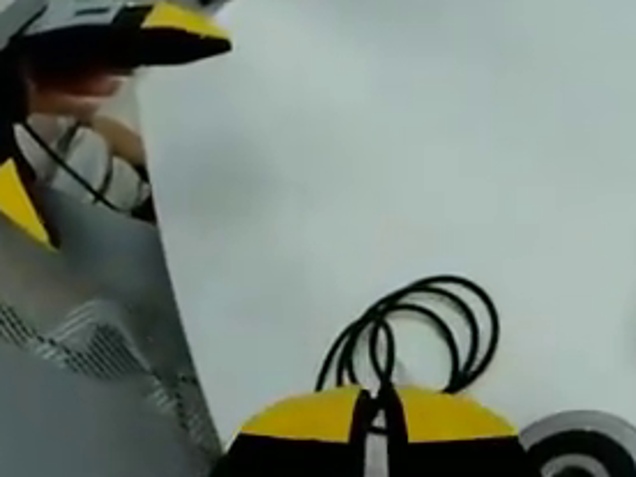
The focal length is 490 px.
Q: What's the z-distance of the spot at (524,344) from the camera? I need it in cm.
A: 13.4 cm
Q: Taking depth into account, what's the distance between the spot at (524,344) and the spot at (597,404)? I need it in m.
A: 0.030 m
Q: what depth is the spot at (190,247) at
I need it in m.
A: 0.257 m
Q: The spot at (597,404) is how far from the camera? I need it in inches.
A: 4.4 in
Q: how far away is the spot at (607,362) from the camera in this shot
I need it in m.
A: 0.116 m
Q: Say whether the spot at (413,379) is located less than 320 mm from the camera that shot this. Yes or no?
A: Yes
